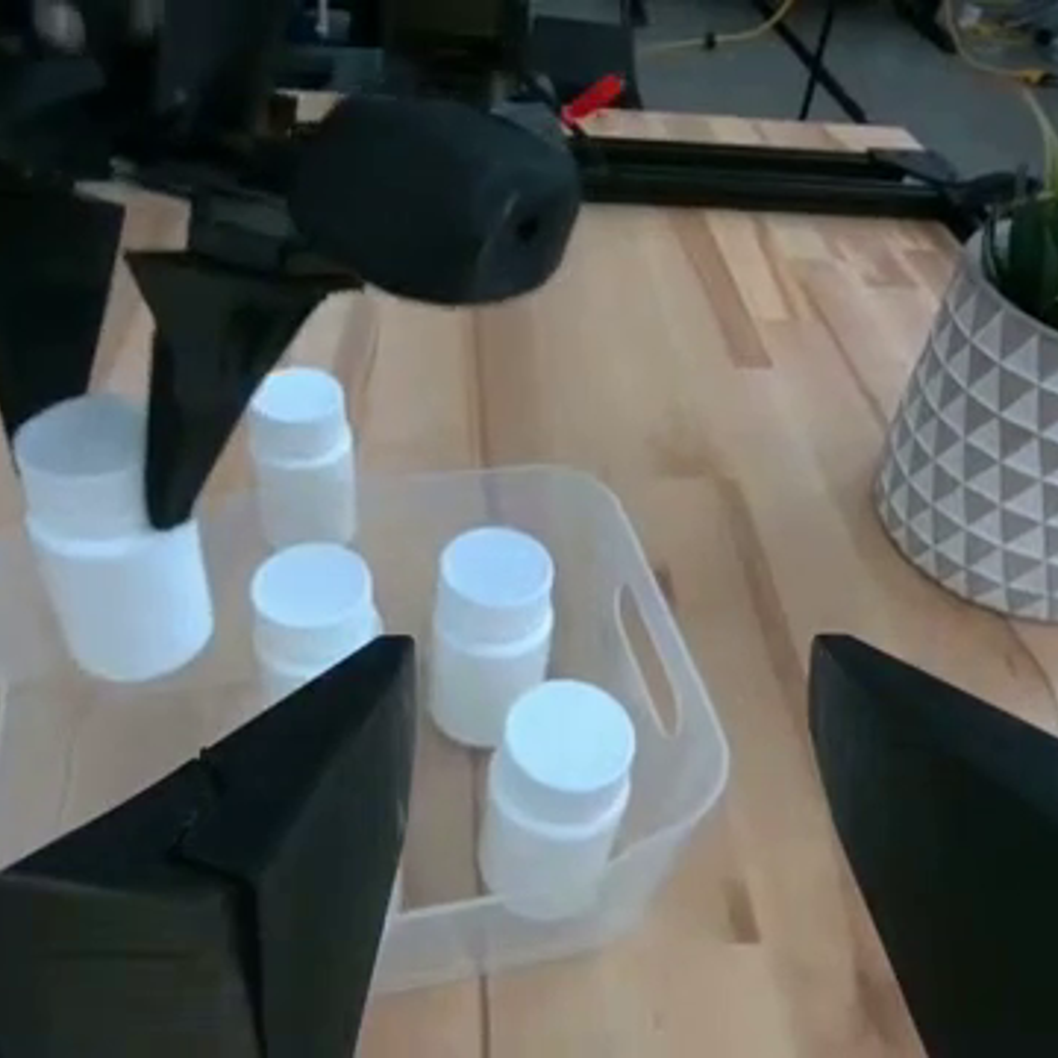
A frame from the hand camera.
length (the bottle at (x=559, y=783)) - 3 inches
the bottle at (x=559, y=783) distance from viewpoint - 10 inches
